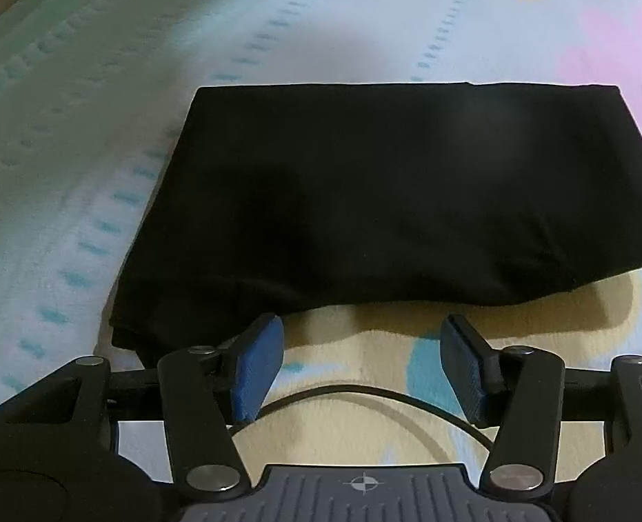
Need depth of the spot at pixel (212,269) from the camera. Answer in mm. About 263 mm.
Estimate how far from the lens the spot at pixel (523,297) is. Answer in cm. About 25.1 cm.
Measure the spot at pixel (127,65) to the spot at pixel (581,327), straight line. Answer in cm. About 43.7 cm.
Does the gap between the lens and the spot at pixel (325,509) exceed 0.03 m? Yes.
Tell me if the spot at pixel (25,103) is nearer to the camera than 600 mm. Yes.
